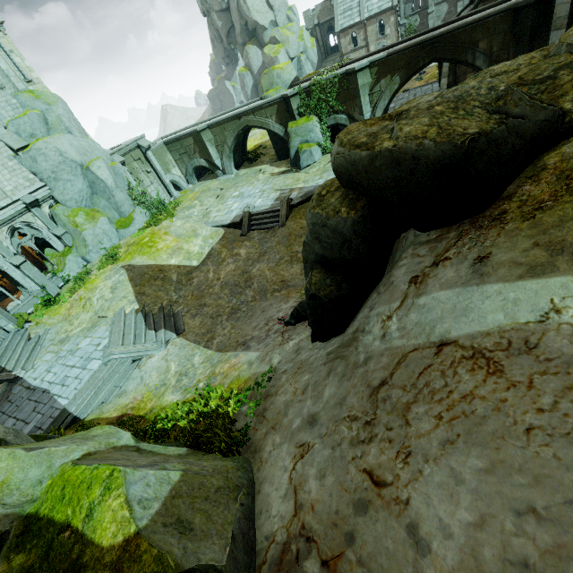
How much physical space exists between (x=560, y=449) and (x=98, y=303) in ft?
66.9

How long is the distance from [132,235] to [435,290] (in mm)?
23645

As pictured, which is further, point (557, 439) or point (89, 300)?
point (89, 300)

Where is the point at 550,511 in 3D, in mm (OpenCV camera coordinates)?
(1788, 1527, 1942)

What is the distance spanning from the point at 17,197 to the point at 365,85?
80.0 feet

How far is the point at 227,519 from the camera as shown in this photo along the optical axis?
368 cm

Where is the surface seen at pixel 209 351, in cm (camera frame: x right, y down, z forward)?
(-330, 280, 1234)

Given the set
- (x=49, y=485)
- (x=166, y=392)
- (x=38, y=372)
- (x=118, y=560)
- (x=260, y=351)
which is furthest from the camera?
(x=38, y=372)

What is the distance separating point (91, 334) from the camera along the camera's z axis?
15.5 m

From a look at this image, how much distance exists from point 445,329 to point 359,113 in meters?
22.9

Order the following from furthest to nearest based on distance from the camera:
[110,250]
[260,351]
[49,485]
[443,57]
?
1. [110,250]
2. [443,57]
3. [260,351]
4. [49,485]

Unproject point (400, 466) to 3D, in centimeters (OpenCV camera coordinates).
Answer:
(117, 184, 294)

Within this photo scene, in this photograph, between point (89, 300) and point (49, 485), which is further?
point (89, 300)

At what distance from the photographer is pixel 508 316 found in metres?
2.93

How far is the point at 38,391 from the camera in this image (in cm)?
1329

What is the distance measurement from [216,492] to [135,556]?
4.23ft

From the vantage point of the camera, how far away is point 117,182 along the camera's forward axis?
2189cm

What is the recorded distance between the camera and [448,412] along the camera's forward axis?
112 inches

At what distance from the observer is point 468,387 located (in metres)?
2.81

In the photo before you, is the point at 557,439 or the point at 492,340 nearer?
the point at 557,439

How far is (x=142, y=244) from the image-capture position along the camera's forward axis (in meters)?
20.2

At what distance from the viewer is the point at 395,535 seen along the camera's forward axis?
267cm

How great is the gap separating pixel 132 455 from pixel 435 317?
515 centimetres
